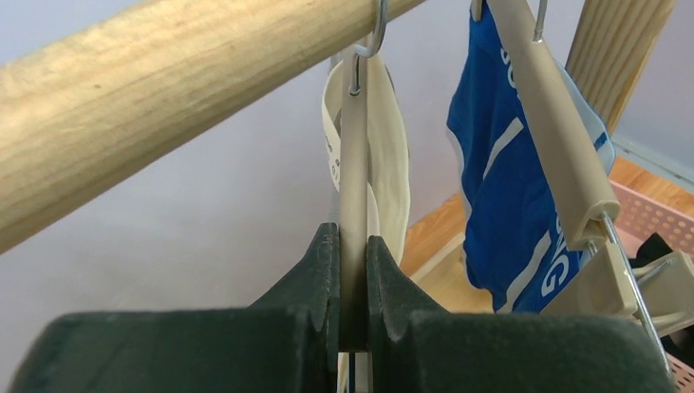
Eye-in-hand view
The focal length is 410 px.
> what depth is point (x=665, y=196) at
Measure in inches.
The depth is 26.2 inches.
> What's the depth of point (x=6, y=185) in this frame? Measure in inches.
Depth: 2.7 inches.
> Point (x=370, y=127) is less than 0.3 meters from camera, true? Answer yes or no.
Yes
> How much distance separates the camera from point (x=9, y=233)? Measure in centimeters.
Roughly 7.2 centimeters from the viewpoint.
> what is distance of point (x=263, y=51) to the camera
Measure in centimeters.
Around 8.4 centimeters.
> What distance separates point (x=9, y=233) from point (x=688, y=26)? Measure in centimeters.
It comes to 85.2 centimeters.
